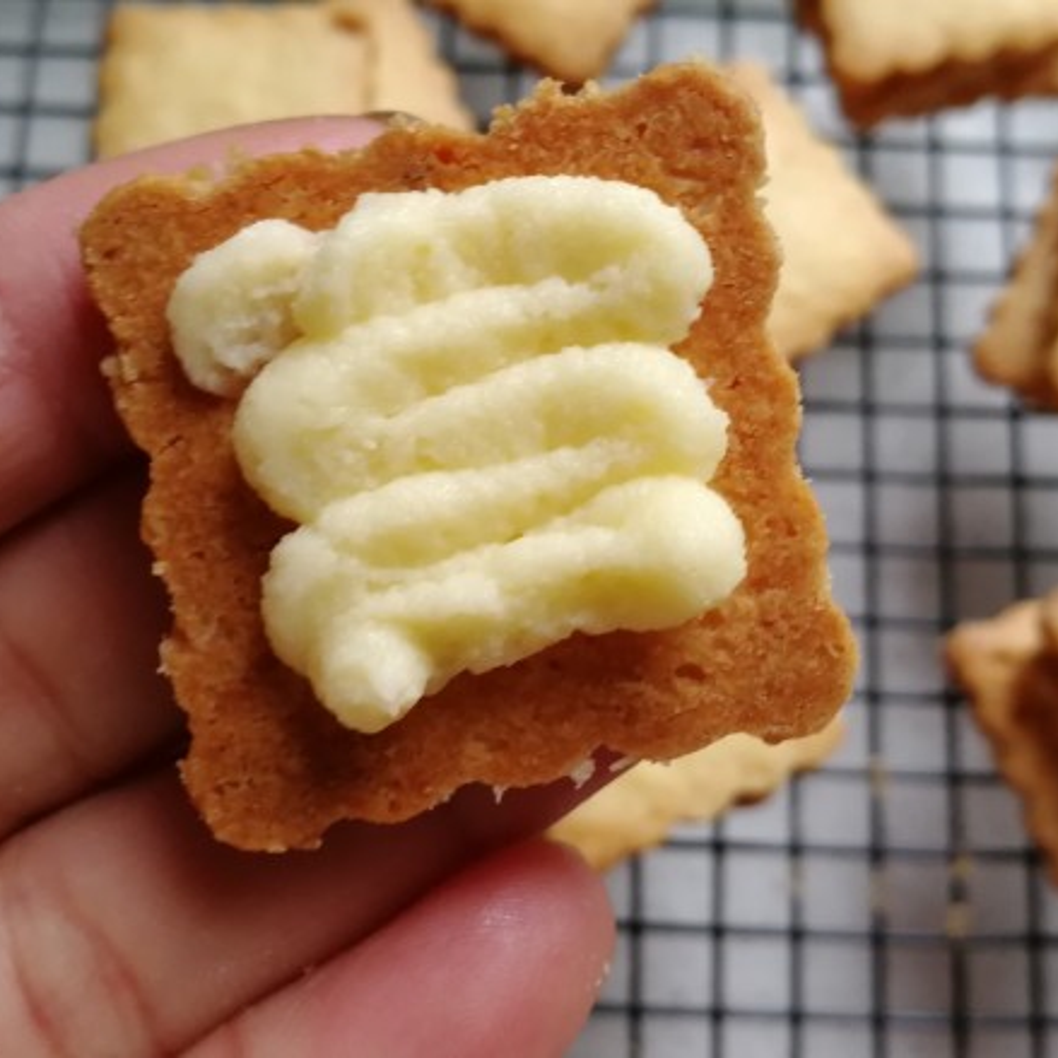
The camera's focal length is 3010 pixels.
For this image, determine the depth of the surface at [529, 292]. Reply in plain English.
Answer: Its depth is about 17.8 cm.
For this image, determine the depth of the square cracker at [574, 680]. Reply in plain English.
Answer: Its depth is about 18.2 cm.
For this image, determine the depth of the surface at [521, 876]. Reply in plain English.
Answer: Its depth is about 19.1 cm.
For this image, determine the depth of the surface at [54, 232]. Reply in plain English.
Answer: Its depth is about 19.4 cm.
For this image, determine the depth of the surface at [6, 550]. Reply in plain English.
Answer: Its depth is about 19.9 cm.
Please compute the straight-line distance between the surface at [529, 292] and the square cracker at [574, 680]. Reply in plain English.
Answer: It comes to 2.4 cm.
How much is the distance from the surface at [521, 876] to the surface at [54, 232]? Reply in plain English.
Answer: Estimated: 5.1 cm.
